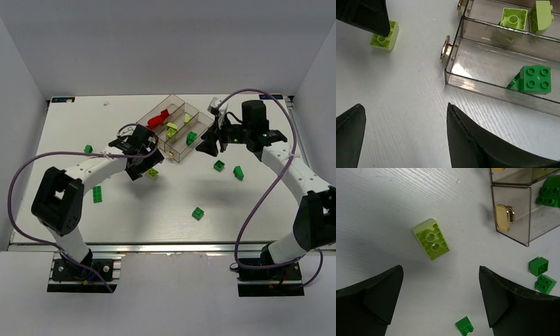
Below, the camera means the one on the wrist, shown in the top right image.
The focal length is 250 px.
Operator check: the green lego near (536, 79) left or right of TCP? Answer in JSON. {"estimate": "right"}
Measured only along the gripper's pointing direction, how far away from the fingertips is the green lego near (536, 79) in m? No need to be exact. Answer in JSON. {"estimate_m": 0.11}
